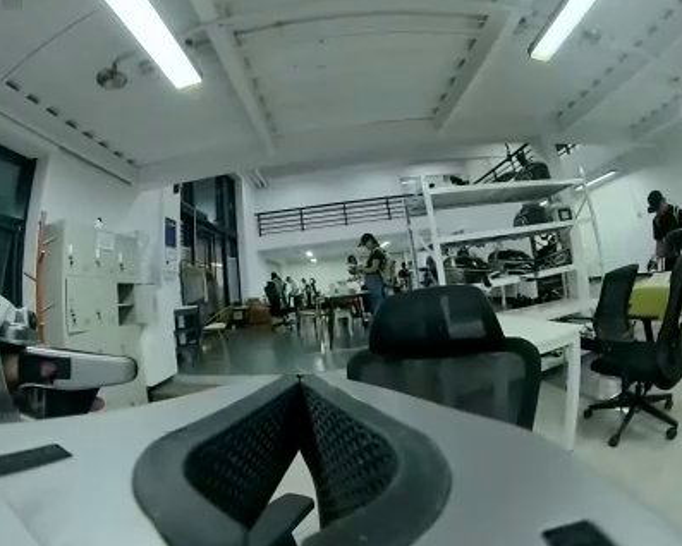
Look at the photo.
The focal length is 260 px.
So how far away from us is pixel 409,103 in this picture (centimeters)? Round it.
246 centimeters
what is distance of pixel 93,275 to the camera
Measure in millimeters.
1644 millimeters
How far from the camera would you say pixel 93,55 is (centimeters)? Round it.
96 centimeters
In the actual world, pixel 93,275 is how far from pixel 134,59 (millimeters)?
1821 millimeters
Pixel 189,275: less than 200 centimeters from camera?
nope
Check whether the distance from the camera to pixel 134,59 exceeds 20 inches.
yep
